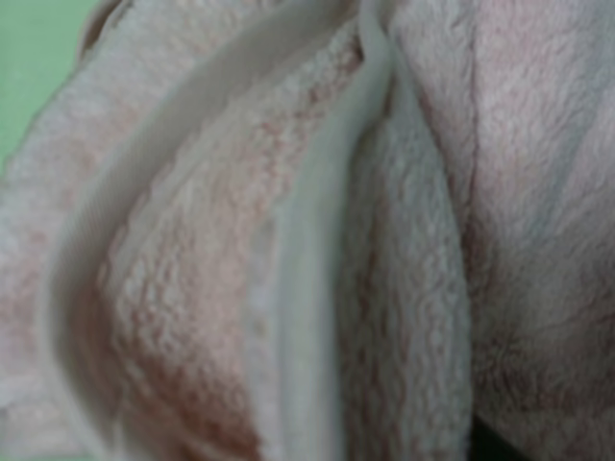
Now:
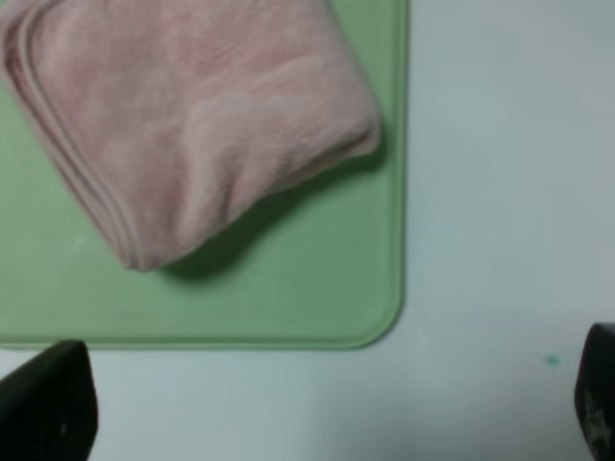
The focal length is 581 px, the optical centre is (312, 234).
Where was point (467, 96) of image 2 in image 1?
out of view
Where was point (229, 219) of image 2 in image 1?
out of view
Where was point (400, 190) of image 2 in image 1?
out of view
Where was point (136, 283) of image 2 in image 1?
out of view
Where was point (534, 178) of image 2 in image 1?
out of view
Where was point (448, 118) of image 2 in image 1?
out of view
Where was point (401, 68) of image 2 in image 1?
out of view
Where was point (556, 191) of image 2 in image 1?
out of view
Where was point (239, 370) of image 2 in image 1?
out of view
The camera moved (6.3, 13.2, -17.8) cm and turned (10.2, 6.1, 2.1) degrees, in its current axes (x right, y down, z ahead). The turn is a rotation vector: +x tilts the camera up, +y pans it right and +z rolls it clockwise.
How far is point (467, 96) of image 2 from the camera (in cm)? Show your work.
In image 1: out of view, so can't triangulate
Depth by eye ≈ 38.1 cm
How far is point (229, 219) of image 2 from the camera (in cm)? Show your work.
In image 1: out of view, so can't triangulate
Depth by eye ≈ 31.9 cm
